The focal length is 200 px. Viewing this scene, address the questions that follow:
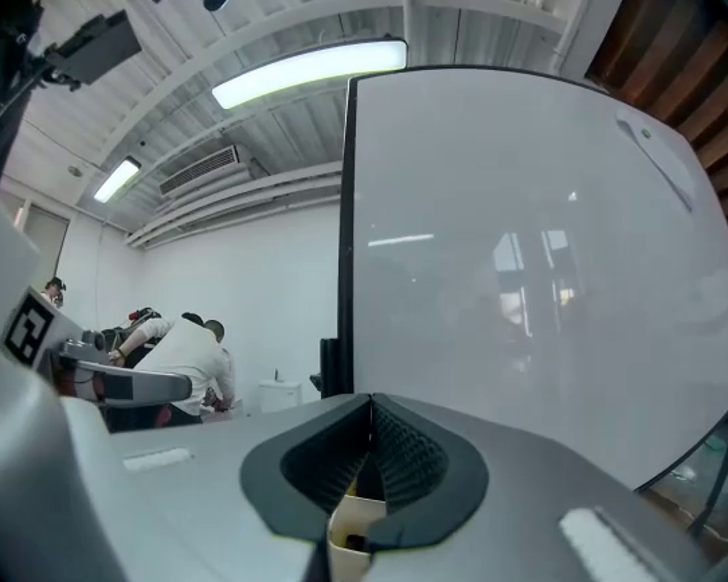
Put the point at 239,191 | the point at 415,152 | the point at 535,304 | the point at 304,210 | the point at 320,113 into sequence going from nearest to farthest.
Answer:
the point at 535,304
the point at 415,152
the point at 320,113
the point at 239,191
the point at 304,210

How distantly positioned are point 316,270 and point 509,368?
2.024m

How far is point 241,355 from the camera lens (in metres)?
2.088

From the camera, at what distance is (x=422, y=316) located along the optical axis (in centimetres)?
22.4

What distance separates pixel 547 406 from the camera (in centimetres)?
16.4

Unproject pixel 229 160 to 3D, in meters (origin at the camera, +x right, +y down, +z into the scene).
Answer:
(-1.306, -1.256, 1.566)

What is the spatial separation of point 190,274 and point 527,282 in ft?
11.809

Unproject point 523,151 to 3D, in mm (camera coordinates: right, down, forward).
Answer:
(242, -218, 225)

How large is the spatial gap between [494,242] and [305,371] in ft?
6.705

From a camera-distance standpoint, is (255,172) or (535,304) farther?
(255,172)

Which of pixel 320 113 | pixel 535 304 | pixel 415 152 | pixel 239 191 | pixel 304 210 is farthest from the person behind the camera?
pixel 304 210

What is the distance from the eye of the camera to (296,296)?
2.073 m

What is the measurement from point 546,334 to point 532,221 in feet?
0.471

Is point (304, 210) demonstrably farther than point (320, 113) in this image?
Yes

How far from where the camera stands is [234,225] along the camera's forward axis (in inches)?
96.19

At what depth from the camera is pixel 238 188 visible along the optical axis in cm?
183.5

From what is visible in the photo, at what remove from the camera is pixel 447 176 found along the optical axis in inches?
9.74

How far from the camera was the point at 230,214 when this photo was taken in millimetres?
2395

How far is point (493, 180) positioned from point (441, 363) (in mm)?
252

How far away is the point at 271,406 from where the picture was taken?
1466 mm

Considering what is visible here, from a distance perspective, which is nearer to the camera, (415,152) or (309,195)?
(415,152)

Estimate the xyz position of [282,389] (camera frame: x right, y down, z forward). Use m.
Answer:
(-0.662, 0.789, 1.484)

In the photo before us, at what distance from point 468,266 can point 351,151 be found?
261mm
